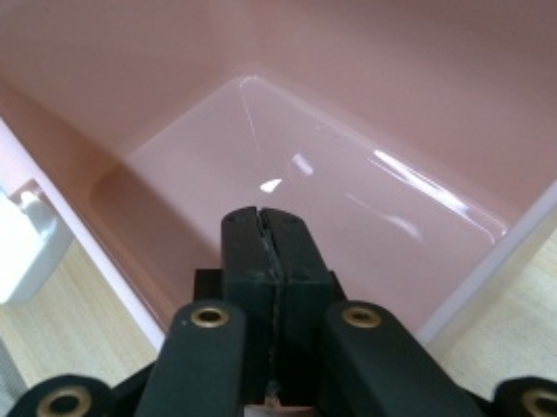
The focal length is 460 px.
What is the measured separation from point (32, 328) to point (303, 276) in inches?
8.16

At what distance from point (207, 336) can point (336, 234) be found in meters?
0.176

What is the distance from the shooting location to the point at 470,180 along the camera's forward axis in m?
0.235

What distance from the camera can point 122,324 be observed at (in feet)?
0.727

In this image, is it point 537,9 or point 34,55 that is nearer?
point 537,9

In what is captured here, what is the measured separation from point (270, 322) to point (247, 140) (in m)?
0.211

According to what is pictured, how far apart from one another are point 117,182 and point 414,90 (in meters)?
0.176

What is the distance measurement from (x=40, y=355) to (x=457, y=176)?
23.0 centimetres

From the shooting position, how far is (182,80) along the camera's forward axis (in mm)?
286

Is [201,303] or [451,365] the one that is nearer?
[201,303]

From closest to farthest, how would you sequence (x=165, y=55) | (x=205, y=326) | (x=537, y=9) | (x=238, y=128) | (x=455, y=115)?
(x=205, y=326) → (x=537, y=9) → (x=455, y=115) → (x=165, y=55) → (x=238, y=128)

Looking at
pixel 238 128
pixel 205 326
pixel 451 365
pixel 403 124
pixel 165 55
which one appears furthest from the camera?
pixel 238 128

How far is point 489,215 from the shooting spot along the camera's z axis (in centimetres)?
23.4

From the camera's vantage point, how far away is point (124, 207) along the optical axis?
0.263 m

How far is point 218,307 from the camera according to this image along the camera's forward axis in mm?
72

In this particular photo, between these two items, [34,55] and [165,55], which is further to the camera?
[165,55]

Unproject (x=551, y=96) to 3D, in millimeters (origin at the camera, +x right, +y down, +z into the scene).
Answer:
(99, -41, 181)

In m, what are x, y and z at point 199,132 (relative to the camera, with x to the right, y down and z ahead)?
(-0.052, -0.049, 0.290)

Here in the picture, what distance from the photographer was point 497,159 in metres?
0.215

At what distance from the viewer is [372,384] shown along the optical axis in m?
0.058

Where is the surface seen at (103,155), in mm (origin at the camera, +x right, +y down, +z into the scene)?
(-109, -33, 272)

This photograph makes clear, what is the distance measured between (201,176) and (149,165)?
0.037 meters

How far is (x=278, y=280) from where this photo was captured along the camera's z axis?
80mm
